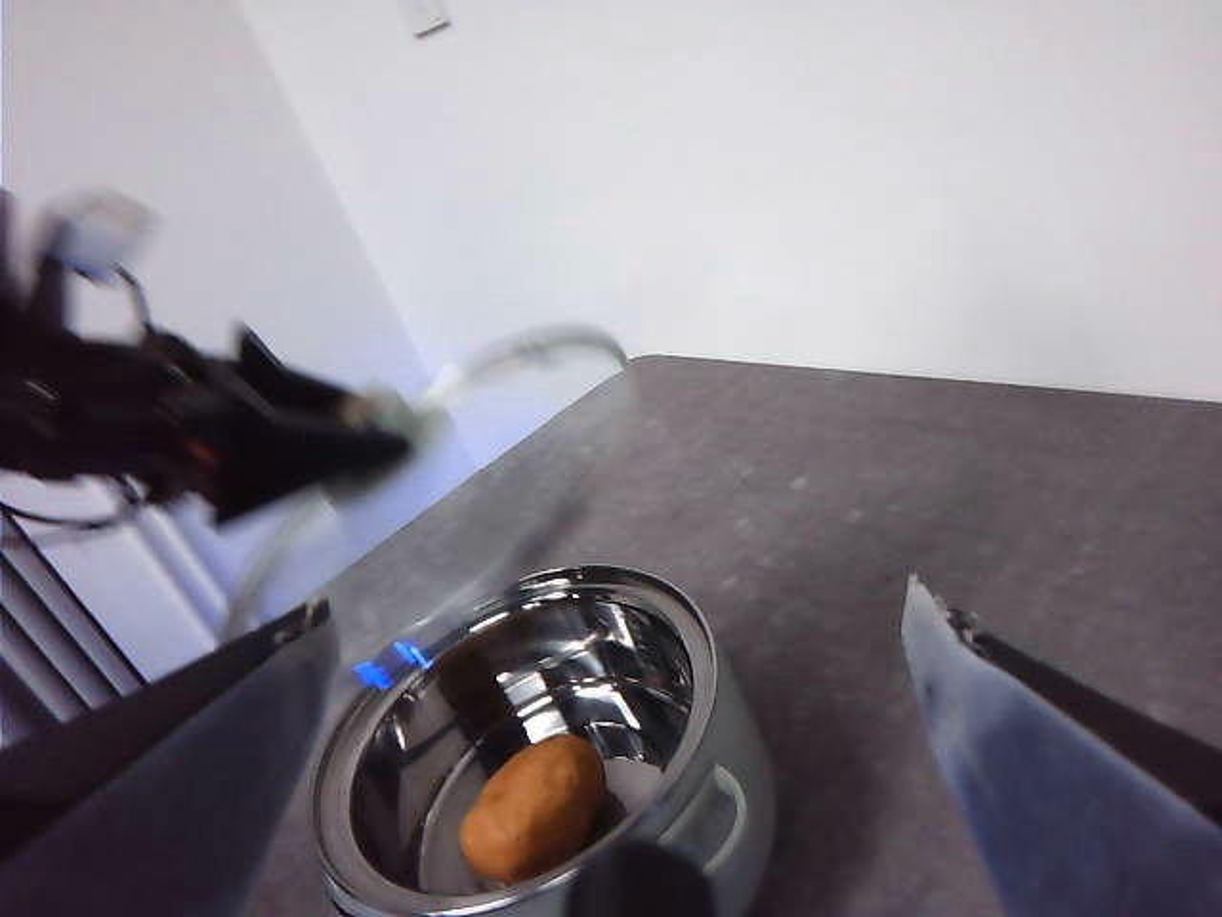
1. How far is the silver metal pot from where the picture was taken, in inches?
Approx. 22.2 inches.
